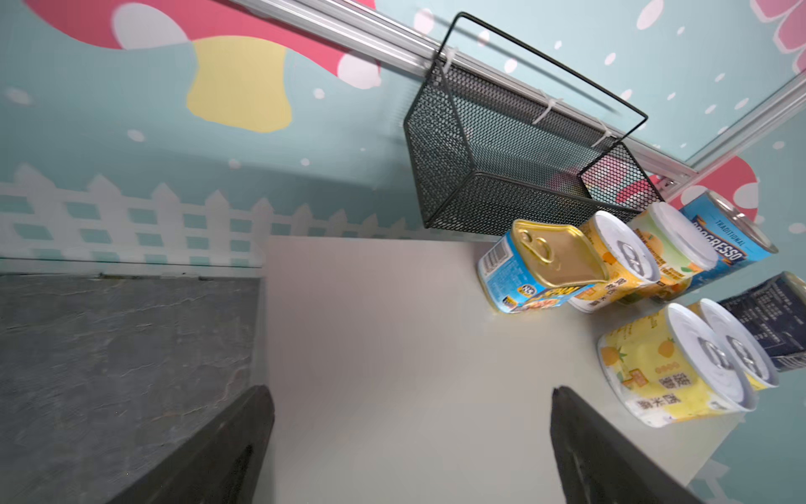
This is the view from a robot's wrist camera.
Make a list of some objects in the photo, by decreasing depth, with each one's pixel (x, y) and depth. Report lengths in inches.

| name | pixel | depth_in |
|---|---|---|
| black wire mesh basket | [485, 156] | 16.9 |
| blue soup can | [739, 243] | 11.4 |
| yellow fruit can | [679, 250] | 10.4 |
| yellow fruit can | [630, 266] | 9.6 |
| yellow fruit can | [668, 366] | 8.1 |

